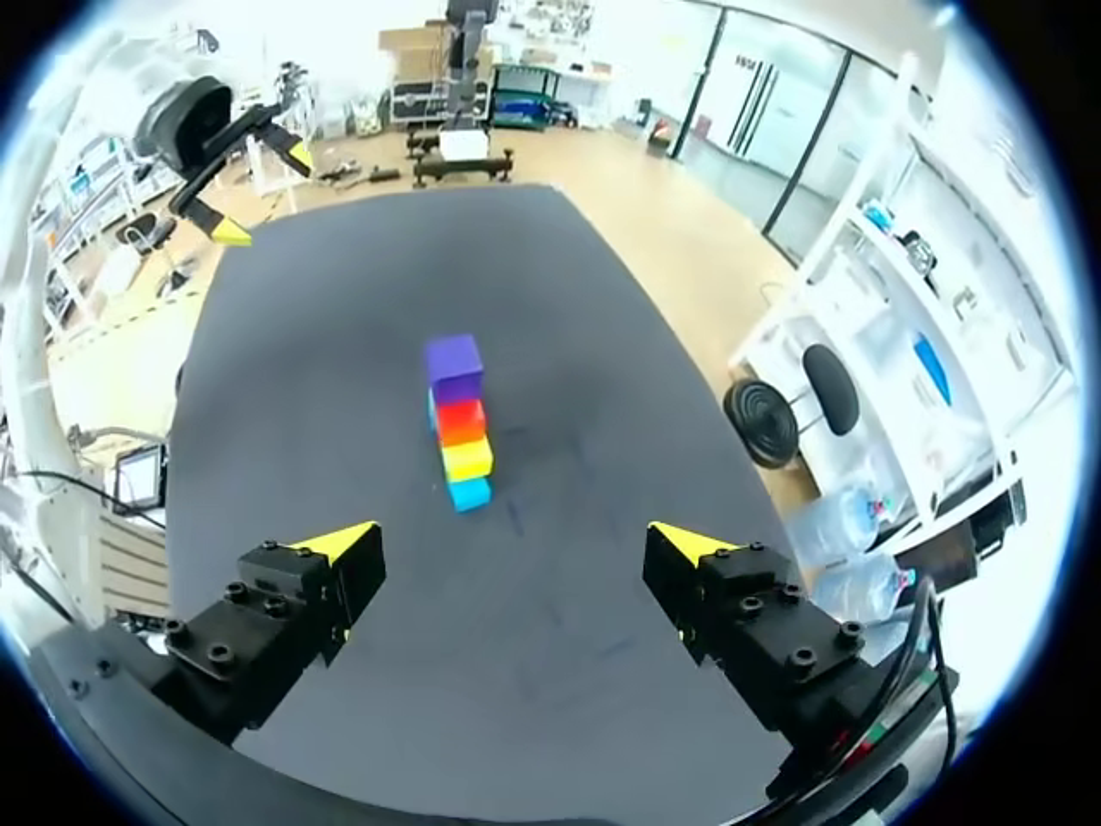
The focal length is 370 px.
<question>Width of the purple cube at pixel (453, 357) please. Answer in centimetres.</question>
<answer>I'd put it at 3.4 centimetres.</answer>
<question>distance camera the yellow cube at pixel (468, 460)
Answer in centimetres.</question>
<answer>I'd estimate 24.3 centimetres.</answer>
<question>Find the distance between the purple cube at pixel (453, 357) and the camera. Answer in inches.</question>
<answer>It's roughly 9.2 inches from the lens.</answer>
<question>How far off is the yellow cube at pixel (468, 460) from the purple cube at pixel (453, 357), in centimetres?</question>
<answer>It comes to 7.0 centimetres.</answer>
